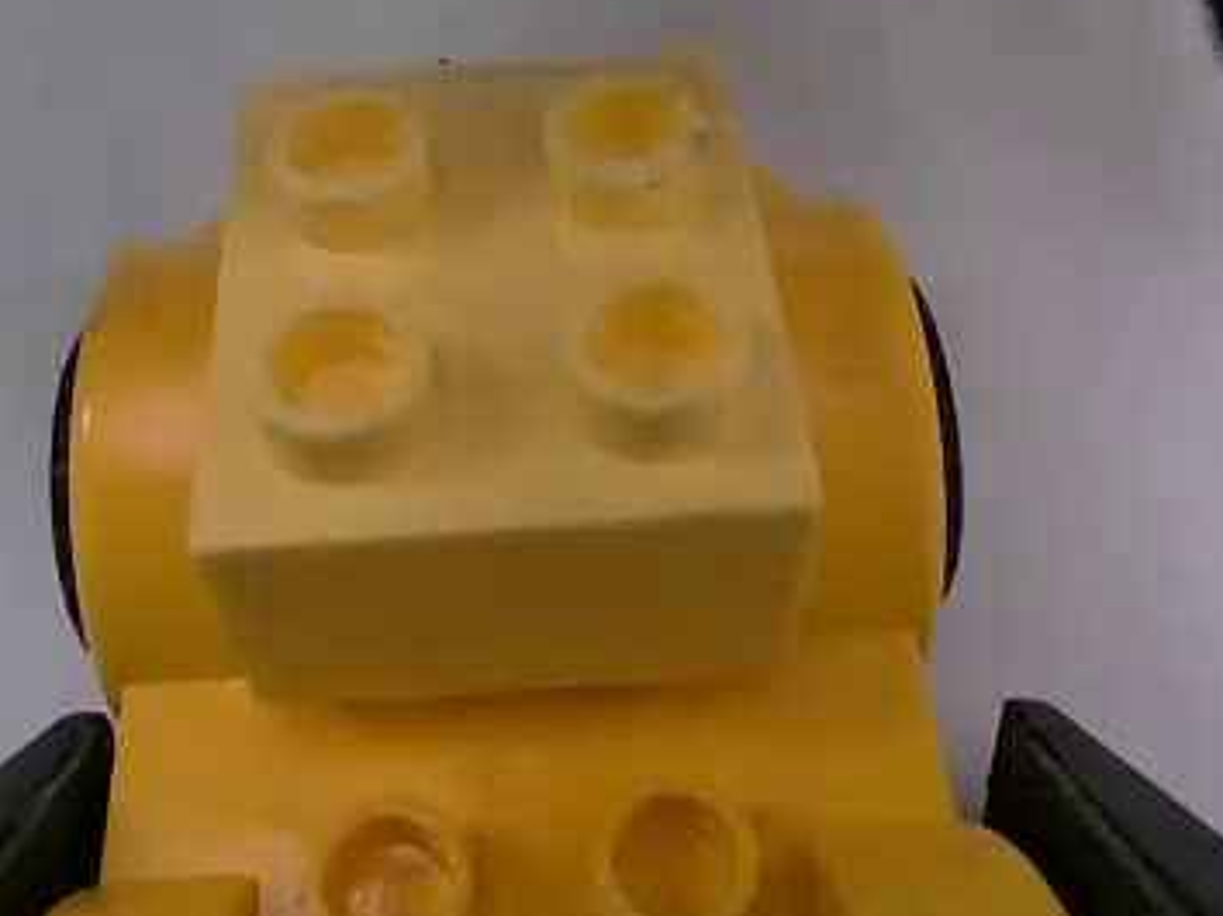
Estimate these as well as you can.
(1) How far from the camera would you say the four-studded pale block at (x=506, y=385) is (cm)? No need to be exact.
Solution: 8 cm
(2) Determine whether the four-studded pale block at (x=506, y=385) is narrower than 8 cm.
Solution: yep
